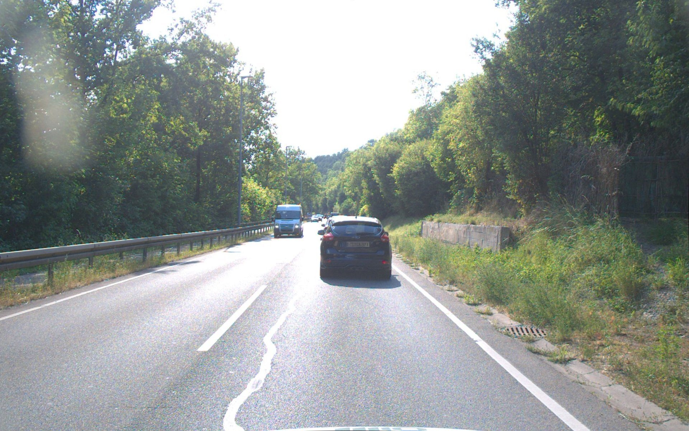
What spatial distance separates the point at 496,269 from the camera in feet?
40.5

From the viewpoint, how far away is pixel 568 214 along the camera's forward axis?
14186mm

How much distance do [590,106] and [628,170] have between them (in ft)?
25.6

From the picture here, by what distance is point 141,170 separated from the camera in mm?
26634

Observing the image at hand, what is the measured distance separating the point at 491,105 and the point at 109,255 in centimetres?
1240

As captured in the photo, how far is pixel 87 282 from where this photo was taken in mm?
12471

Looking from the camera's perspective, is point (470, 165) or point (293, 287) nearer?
point (293, 287)

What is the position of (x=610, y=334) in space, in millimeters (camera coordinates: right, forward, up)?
(3351, 7469, -1504)

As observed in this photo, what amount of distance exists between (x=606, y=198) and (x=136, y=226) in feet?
68.6

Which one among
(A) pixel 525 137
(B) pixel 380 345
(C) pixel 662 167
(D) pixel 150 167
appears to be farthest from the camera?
(D) pixel 150 167

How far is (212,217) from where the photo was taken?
41589mm

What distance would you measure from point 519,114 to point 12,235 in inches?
643

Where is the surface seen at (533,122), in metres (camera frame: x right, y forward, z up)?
(6.15, 19.39, 2.85)

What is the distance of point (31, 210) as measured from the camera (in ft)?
57.9

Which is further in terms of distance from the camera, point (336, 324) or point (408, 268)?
point (408, 268)

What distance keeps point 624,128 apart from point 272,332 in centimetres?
1753

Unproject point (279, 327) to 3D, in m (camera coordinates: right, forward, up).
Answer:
(-0.96, 7.81, -1.48)

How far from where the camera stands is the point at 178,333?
7415 millimetres

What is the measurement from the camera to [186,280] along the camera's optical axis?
1328 cm

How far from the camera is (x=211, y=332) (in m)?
7.41

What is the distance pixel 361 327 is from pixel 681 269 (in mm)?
5447

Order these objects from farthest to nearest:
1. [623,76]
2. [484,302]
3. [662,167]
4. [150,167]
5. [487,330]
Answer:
[150,167] > [623,76] > [662,167] > [484,302] > [487,330]

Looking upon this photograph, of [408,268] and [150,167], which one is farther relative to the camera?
[150,167]
